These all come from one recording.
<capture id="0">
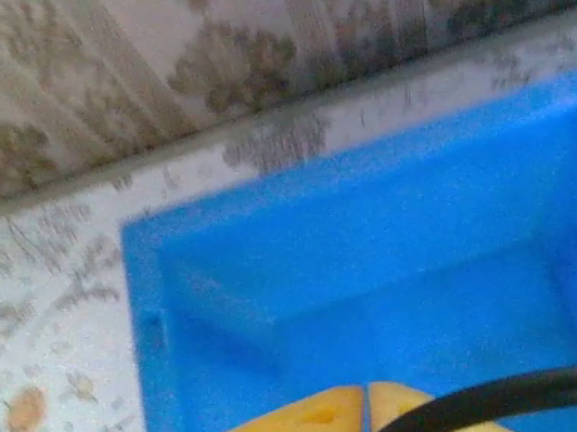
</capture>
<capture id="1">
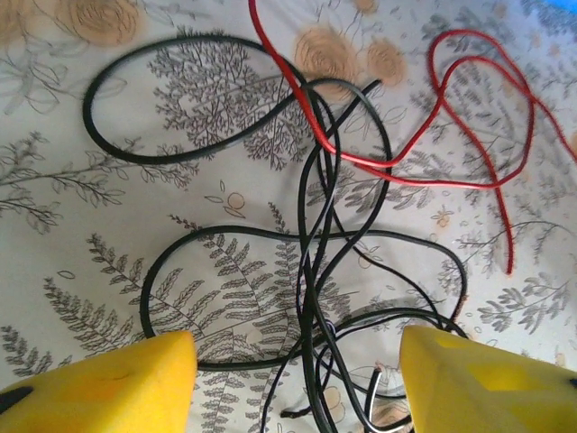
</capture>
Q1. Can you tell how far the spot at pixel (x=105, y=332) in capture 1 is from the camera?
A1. approximately 12.4 centimeters

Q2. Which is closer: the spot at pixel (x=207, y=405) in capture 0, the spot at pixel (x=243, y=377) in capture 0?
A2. the spot at pixel (x=207, y=405) in capture 0

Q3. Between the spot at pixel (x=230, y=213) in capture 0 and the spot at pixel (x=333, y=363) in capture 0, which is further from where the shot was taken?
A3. the spot at pixel (x=333, y=363) in capture 0

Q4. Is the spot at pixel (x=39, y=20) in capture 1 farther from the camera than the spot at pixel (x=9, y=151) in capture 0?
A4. no

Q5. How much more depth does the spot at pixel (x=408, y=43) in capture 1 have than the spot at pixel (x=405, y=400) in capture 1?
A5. approximately 3.6 centimeters

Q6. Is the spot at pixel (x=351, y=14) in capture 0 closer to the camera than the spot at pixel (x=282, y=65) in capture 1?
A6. no

